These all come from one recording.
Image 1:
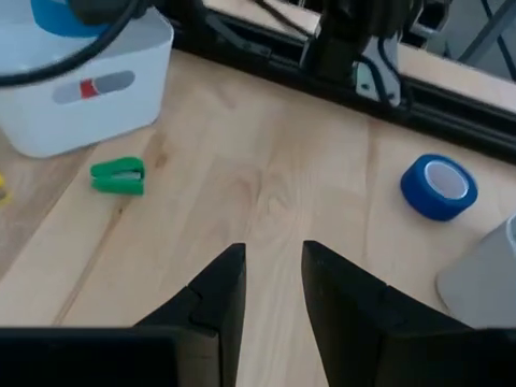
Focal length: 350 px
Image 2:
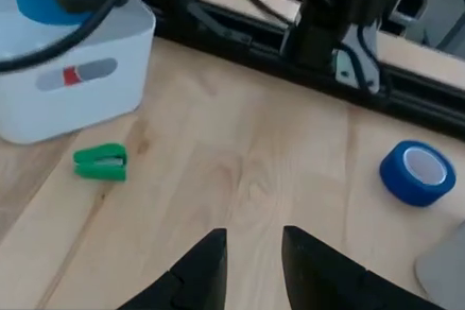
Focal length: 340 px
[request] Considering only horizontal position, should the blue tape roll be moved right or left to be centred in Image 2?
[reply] left
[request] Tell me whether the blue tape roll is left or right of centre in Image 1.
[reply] right
